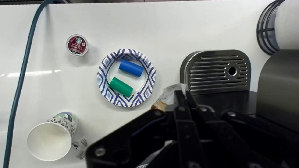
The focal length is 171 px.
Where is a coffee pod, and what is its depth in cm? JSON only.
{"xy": [77, 45], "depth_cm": 39.9}
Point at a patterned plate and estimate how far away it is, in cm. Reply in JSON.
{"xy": [149, 93], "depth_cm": 45.6}
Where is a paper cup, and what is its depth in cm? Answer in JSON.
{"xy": [50, 141], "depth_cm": 41.2}
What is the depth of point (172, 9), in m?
0.46
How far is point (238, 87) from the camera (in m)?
0.49
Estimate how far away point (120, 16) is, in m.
0.45
